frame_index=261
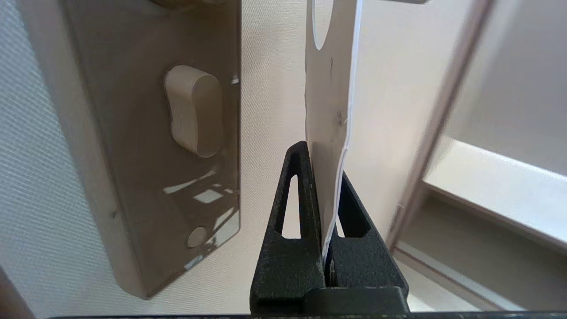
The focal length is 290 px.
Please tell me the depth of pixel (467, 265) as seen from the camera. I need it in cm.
118.1
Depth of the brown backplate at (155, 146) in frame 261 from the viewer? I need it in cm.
11.7
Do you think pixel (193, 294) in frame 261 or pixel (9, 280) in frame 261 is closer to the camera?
pixel (9, 280) in frame 261
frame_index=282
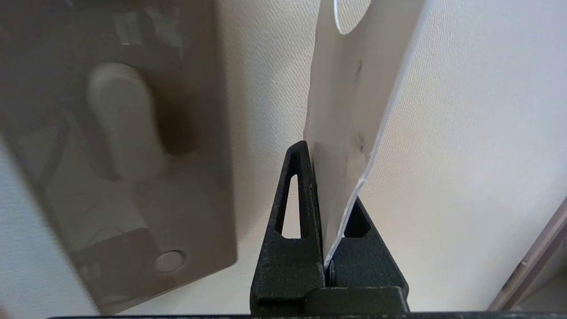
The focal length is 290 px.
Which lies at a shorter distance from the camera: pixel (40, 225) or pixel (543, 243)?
pixel (40, 225)
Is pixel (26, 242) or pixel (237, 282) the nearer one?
pixel (26, 242)
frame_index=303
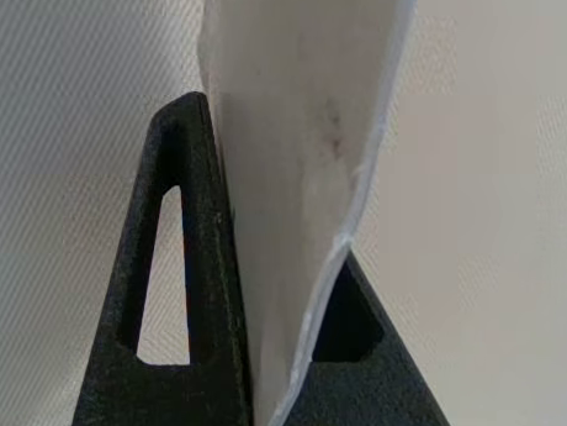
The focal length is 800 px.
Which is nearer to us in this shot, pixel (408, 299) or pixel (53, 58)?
pixel (53, 58)
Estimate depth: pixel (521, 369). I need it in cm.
34.7
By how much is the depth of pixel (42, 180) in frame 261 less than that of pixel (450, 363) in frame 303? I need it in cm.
20.1
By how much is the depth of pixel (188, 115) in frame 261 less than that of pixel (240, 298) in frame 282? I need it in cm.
10.8
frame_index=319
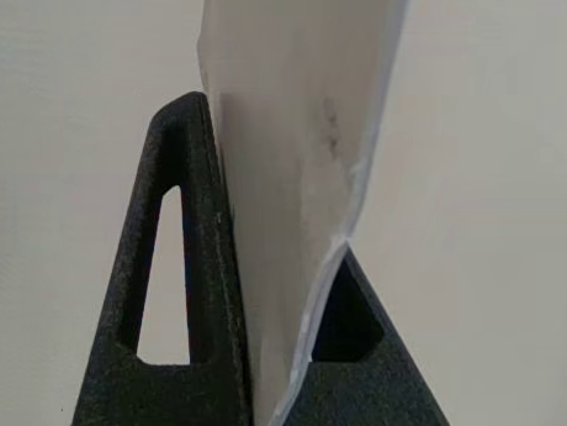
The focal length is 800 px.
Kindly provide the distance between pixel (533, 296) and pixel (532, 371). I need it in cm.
8.3
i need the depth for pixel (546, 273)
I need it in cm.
46.7
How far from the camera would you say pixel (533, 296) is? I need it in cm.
46.9
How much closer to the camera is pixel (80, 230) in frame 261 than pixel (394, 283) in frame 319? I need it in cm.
22.3
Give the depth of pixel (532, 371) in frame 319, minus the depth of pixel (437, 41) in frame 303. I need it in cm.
32.2
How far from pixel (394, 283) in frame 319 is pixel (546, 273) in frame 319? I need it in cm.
15.2
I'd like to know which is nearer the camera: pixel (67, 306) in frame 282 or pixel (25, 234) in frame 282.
pixel (25, 234) in frame 282
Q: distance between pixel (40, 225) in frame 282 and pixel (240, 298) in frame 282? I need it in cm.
14.1
